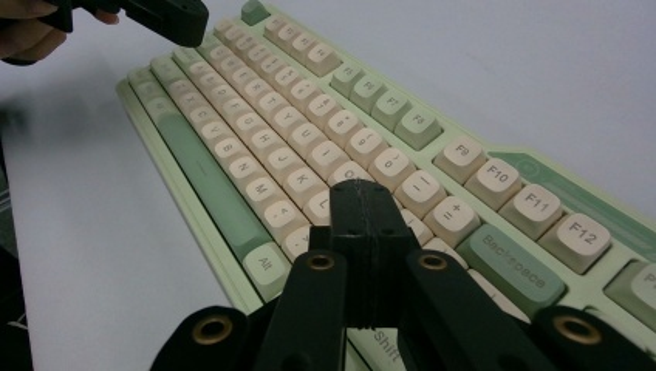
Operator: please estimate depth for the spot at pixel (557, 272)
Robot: 12.7 cm
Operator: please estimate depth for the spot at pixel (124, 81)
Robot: 25.2 cm
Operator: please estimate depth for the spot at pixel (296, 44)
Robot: 22.7 cm
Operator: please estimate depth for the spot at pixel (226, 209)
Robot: 16.5 cm
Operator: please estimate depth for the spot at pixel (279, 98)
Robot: 20.4 cm
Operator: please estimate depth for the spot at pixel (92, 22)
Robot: 36.8 cm
